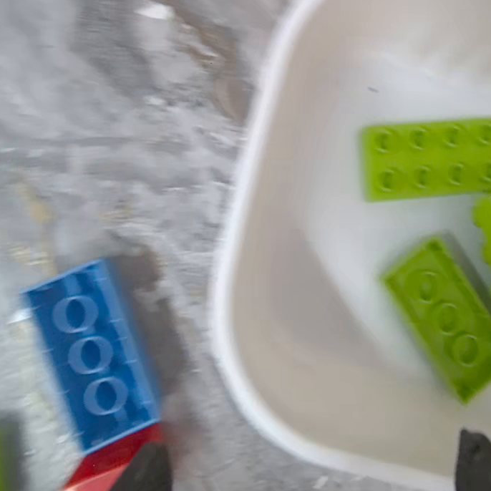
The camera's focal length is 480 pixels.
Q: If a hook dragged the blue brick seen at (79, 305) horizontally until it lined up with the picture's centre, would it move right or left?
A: right
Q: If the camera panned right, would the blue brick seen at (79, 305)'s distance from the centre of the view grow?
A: yes
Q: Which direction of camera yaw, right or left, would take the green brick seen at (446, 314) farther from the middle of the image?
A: left
